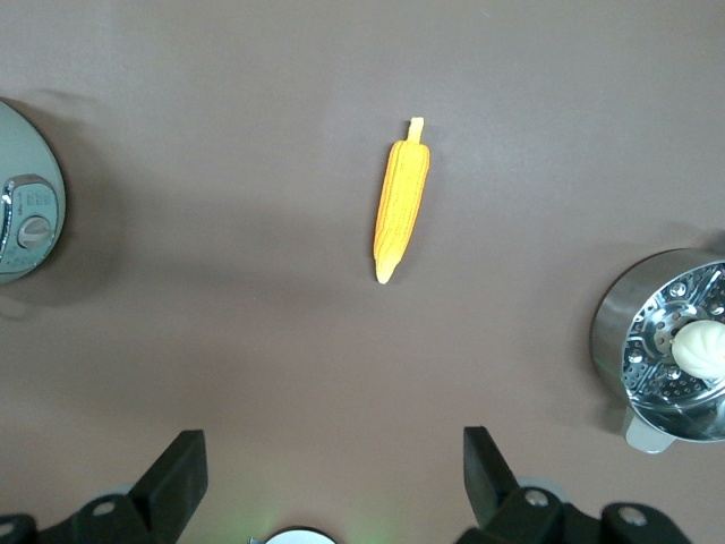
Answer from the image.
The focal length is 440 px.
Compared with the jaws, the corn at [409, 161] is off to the right.
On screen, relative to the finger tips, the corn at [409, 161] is higher.
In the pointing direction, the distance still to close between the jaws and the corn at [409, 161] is 0.377 meters.
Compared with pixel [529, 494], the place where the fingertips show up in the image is higher.
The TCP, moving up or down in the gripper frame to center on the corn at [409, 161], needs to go 0.151 meters up.
